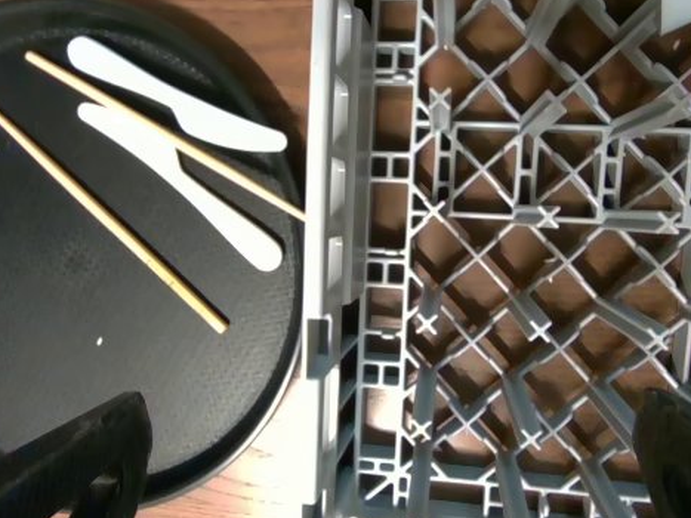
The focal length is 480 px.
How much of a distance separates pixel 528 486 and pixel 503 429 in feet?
0.13

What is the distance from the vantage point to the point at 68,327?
1.236ft

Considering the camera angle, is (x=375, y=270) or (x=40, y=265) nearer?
(x=375, y=270)

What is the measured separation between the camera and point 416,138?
0.998 ft

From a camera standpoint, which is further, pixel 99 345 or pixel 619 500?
pixel 99 345

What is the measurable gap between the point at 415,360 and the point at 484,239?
9.2 cm

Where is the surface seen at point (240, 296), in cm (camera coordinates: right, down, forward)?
(-7.2, 2.6, 34.5)

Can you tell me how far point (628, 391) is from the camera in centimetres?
29.6

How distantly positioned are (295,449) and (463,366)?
0.447 feet

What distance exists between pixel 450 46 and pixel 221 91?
151 millimetres

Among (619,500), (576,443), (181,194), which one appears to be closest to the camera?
(619,500)

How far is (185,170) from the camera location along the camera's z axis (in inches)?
13.49

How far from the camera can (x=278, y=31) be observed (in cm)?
32.4

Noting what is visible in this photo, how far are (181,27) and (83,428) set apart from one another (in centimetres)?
32.2

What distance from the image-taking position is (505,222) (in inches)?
11.84

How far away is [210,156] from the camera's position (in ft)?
1.10

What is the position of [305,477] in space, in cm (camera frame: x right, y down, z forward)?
(-1.9, 11.0, 24.4)

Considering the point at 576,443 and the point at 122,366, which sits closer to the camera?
the point at 576,443

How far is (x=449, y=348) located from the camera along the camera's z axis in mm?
319

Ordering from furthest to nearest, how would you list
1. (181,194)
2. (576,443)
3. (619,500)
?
(181,194) > (576,443) > (619,500)

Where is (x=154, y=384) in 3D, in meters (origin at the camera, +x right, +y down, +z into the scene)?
(-0.139, 0.092, 0.366)

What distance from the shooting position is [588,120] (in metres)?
0.28

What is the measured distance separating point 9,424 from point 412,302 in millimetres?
330
